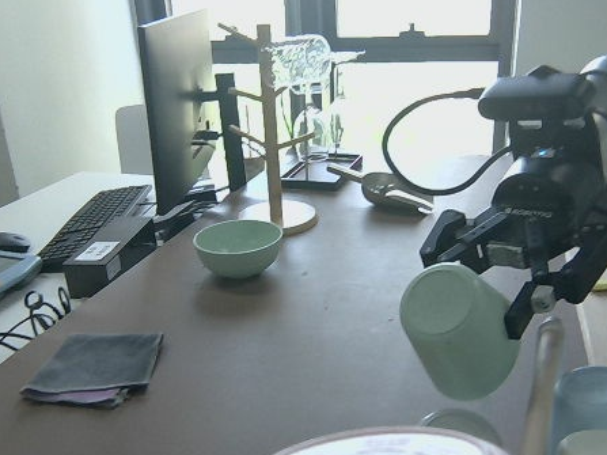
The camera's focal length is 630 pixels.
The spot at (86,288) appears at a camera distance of 40.7 in.
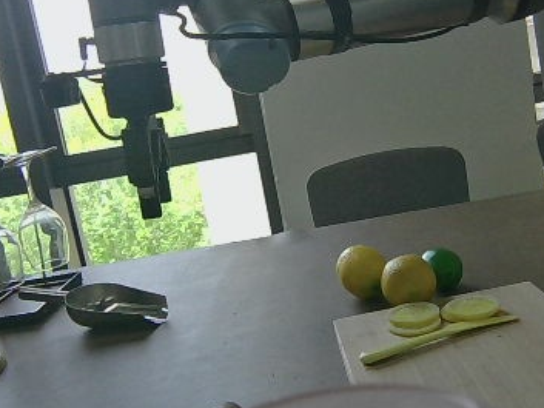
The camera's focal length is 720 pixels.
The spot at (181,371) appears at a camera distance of 32.4 in.
